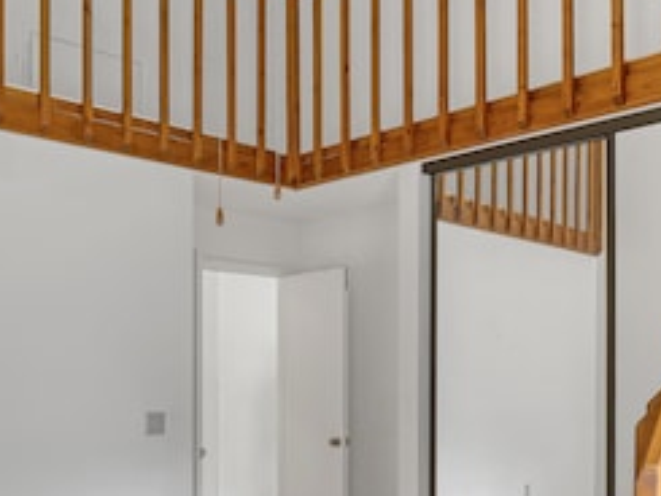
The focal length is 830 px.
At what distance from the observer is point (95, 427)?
3.98 metres

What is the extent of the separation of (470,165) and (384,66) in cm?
84

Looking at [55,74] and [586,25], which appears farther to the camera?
[55,74]

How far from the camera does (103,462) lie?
13.1 feet

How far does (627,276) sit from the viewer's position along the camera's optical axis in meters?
3.71

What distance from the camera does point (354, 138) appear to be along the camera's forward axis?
4853mm

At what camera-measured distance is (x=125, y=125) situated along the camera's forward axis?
428cm

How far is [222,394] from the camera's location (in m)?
6.93

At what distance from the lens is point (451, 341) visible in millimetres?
4359

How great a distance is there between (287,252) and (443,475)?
86.8 inches

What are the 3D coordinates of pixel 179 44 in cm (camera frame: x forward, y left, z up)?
(544, 98, 127)

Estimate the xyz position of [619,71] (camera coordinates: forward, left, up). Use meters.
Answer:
(3.79, -1.21, 0.72)

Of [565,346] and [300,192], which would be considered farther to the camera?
[300,192]

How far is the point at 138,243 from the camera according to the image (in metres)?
4.30

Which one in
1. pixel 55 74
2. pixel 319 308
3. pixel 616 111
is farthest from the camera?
pixel 319 308

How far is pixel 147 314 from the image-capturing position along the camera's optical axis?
14.0 ft

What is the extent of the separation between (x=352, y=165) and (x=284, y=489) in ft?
7.83

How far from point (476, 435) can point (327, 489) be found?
1.53 m

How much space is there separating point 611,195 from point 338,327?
2180mm

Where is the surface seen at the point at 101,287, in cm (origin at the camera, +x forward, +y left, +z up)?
(411, 117, -20)

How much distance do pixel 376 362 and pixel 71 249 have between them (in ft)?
7.34

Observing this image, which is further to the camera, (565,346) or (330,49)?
(330,49)

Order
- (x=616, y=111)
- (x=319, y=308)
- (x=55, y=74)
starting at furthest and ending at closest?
(x=319, y=308)
(x=55, y=74)
(x=616, y=111)
